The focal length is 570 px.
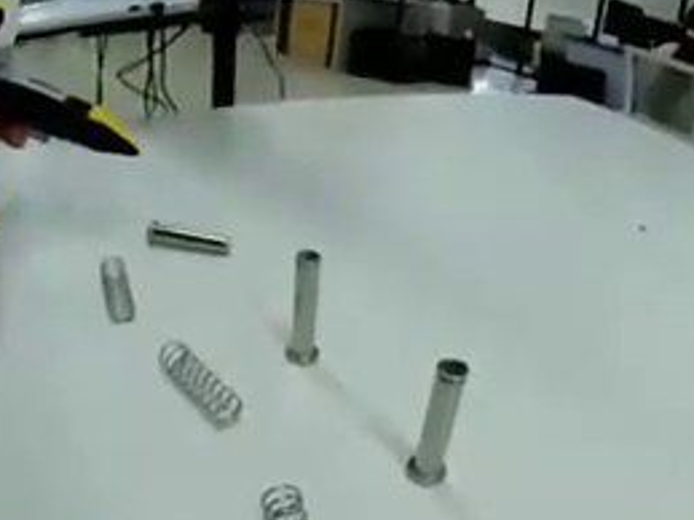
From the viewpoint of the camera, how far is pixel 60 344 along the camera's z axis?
27.6cm

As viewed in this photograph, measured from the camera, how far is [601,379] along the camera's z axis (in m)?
0.29

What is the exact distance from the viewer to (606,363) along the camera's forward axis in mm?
302

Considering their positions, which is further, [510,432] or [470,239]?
[470,239]

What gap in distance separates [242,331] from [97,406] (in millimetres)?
91

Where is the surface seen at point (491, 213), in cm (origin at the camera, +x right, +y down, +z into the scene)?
(12.7, -4.3, 49.0)

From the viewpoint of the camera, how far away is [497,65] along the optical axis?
474.7 centimetres

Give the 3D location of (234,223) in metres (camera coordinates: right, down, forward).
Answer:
(-0.084, -0.028, 0.423)

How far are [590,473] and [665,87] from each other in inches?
86.49

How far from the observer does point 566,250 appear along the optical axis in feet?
1.44

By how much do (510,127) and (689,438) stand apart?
625 mm

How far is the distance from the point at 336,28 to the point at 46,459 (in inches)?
185.09

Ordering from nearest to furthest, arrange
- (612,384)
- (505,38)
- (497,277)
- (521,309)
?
(612,384) → (521,309) → (497,277) → (505,38)

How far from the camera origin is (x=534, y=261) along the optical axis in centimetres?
41.0

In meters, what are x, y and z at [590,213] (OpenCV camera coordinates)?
(0.239, -0.050, 0.525)

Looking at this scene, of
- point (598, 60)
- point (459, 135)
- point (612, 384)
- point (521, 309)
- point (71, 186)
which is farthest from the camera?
point (598, 60)

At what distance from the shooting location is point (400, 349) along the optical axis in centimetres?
29.9

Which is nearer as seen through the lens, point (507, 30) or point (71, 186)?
point (71, 186)

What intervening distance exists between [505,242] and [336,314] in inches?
6.99

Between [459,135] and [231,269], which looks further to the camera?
[459,135]

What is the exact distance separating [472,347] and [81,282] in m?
0.24

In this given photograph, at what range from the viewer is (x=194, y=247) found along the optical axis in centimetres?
38.0

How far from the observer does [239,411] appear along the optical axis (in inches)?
9.69
